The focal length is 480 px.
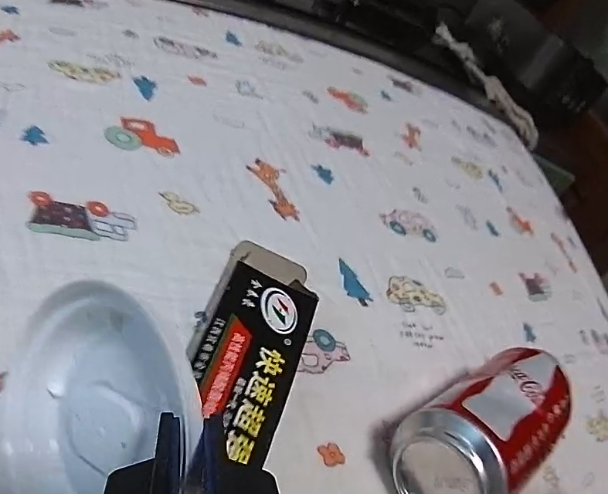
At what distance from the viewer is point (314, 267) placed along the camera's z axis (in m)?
0.277

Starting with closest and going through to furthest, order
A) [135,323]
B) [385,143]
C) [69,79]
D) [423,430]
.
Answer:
[135,323]
[423,430]
[69,79]
[385,143]

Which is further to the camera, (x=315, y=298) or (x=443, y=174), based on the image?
(x=443, y=174)

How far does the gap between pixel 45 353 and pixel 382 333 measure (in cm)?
18.5

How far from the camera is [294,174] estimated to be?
325mm

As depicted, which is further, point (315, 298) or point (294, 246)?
point (294, 246)

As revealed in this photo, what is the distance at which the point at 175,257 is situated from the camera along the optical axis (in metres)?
0.235

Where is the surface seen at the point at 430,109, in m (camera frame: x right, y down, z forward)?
(0.155, -0.162, 0.539)

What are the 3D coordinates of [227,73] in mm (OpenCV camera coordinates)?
(-58, -146, 379)

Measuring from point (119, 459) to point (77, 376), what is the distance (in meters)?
0.033

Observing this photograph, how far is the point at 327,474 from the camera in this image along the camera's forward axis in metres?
0.200

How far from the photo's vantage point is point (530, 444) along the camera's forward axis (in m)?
0.187

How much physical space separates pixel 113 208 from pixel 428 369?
0.658ft

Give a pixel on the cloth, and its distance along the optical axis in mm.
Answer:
(3, 118), 241 mm

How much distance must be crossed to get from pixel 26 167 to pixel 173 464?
20.4cm

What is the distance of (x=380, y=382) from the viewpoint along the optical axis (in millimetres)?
248

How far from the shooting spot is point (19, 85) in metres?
0.265

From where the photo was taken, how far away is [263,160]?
319 mm
